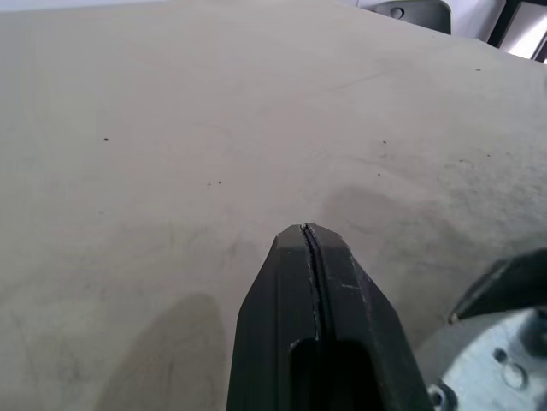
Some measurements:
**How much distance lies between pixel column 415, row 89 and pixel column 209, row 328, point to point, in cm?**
Best guess: 29.7 cm.

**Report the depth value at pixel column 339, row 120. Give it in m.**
That's 0.251 m.

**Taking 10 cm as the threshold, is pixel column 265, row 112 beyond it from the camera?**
Yes.

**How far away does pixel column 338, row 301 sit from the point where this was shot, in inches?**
The camera is 2.5 in from pixel column 338, row 301.

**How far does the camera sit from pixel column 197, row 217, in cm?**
The camera is 16.1 cm from pixel column 197, row 217.

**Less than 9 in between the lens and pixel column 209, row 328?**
Yes.

